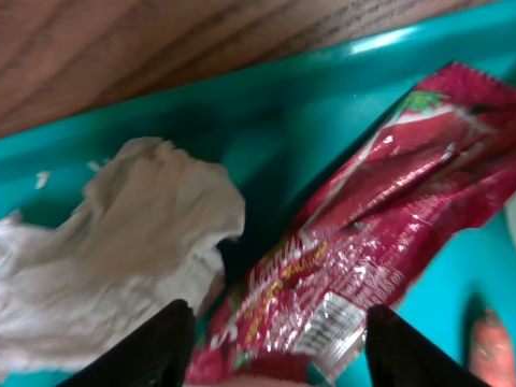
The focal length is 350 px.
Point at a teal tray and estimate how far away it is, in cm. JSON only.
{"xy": [273, 119], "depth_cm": 11.7}
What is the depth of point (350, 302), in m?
0.112
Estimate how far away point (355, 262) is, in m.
0.105
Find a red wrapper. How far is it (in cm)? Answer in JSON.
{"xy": [474, 130], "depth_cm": 9.3}
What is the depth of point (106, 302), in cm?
9.8
